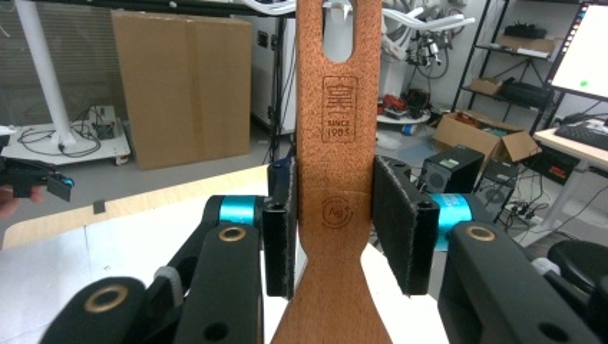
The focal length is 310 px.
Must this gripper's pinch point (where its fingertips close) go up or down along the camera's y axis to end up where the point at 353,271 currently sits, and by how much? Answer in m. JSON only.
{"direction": "down", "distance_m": 0.025}

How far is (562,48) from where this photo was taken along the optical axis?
55.94 inches

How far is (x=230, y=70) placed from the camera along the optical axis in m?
1.974

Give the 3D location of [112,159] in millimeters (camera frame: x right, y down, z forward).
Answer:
(-1254, -76, 2030)

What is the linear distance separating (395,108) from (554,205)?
1.628m

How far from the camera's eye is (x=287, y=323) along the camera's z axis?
9.7 cm

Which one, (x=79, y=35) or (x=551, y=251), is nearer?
(x=551, y=251)

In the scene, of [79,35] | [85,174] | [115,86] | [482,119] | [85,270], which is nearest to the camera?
[85,270]

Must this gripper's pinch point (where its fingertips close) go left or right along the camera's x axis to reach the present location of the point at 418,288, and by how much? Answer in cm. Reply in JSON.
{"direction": "right", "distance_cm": 1.9}

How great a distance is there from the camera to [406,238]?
7.4 cm

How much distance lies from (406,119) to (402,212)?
3137 mm

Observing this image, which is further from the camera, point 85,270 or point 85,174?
point 85,174

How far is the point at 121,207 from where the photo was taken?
2.189 ft

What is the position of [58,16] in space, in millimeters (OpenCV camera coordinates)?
(-1673, -1055, 2105)

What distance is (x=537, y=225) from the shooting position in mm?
1761

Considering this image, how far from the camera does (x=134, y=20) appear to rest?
1.592m

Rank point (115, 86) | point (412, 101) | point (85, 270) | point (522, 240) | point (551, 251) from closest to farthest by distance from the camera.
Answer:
point (85, 270)
point (551, 251)
point (522, 240)
point (115, 86)
point (412, 101)

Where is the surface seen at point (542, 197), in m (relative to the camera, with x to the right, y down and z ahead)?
(1.732, 0.187, 2.244)

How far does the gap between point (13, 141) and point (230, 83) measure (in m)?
1.389

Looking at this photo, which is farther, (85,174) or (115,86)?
(115,86)

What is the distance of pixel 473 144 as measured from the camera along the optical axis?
244.2 centimetres

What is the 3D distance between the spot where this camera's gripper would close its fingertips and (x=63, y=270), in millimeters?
572

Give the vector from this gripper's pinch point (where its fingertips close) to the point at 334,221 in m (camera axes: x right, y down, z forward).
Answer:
(0.001, 0.009, -0.014)

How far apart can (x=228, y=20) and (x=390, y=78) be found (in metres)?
1.761

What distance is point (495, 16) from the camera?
290.6cm

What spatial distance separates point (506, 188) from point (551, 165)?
53.54 inches

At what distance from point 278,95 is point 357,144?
1.380m
